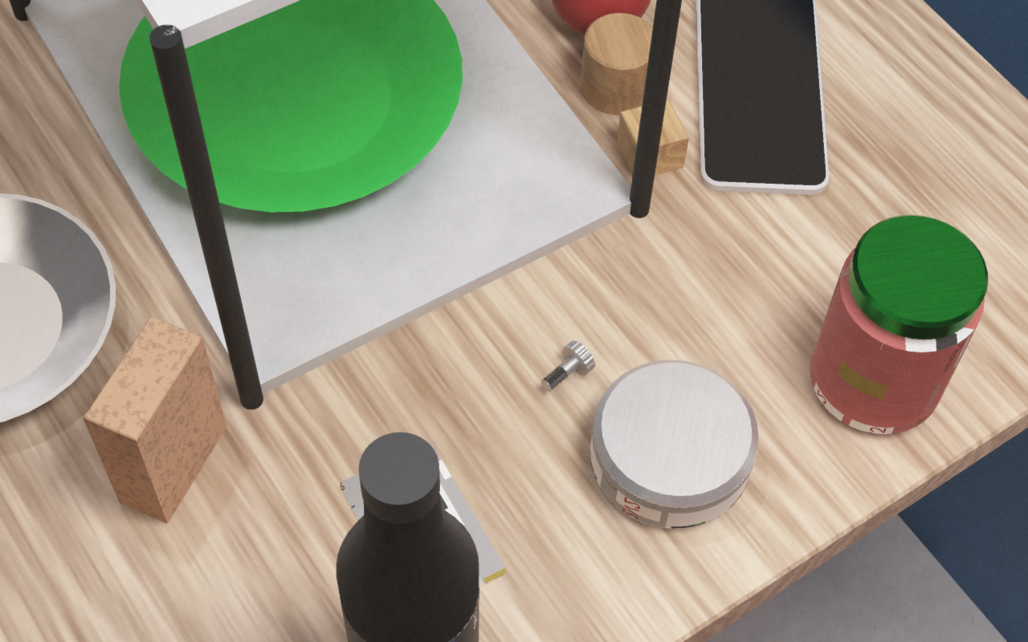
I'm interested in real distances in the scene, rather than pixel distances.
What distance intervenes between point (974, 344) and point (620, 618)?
0.259 m

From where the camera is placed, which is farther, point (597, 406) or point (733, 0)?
point (733, 0)

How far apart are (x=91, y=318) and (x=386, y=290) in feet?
0.524

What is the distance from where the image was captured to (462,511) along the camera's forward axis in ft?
2.822

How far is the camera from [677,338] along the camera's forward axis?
918 millimetres

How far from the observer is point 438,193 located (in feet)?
3.126

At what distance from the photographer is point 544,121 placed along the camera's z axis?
0.982 metres

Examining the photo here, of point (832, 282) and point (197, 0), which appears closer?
point (197, 0)

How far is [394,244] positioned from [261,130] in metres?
0.111

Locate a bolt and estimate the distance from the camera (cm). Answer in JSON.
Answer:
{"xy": [571, 363], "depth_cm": 89.3}

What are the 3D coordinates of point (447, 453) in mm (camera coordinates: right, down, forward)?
(-35, 70, 878)

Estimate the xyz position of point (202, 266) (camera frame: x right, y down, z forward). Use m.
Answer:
(-0.173, -0.030, 0.923)

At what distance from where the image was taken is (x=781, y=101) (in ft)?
3.269

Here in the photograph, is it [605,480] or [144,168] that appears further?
[144,168]

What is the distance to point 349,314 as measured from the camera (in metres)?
0.909

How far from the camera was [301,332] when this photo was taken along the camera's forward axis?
903mm

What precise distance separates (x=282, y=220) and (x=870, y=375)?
0.338 meters

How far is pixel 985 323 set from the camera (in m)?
0.928

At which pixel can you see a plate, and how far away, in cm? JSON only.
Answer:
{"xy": [306, 100], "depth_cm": 98.1}
